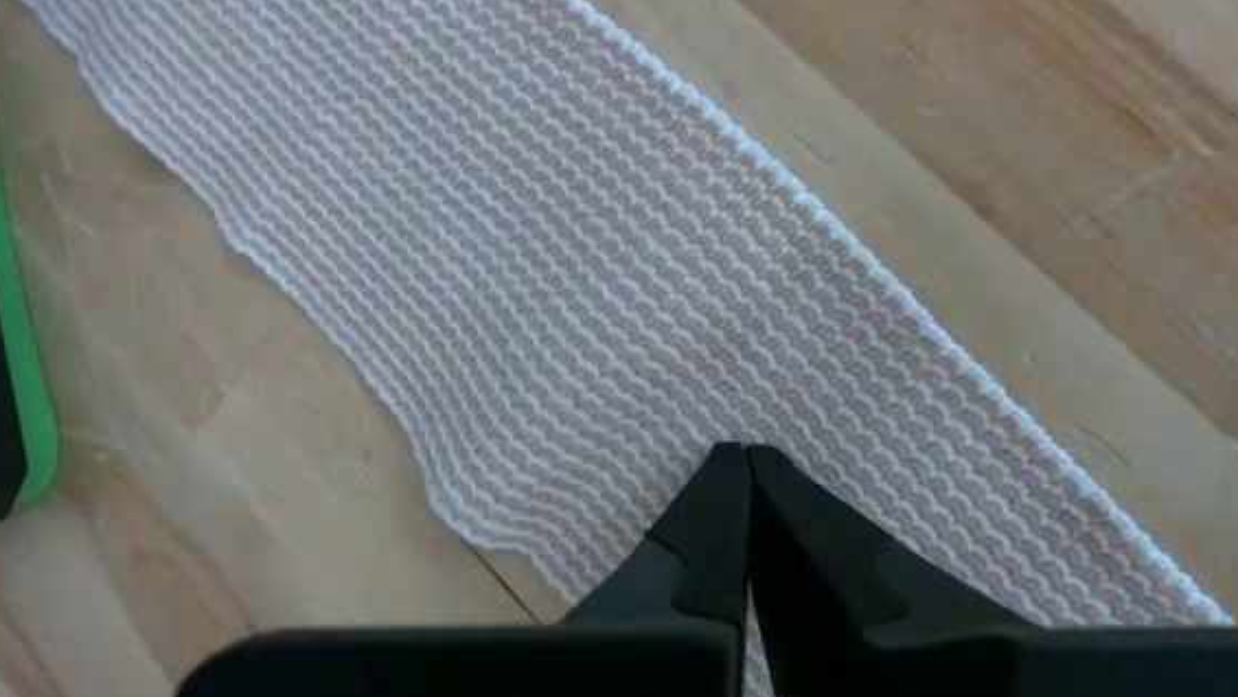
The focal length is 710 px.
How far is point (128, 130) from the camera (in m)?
0.140
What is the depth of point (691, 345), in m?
0.110
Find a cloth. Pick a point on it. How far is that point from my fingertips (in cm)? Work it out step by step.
Where the fingertips would meet: pixel (749, 478), depth ≈ 10.9 cm
Cloth: pixel (599, 299), depth ≈ 11.4 cm
Ahead = object depth − fingertip depth = 11.4 − 10.9 = 0.5 cm
Right of the fingertips ≈ -2.4 cm
Down from the fingertips ≈ -2.8 cm
Straight-line distance = √(ahead² + right² + down²) = √(0.5² + (-2.4)² + (-2.8)²) = 3.7 cm
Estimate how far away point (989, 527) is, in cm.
9.9
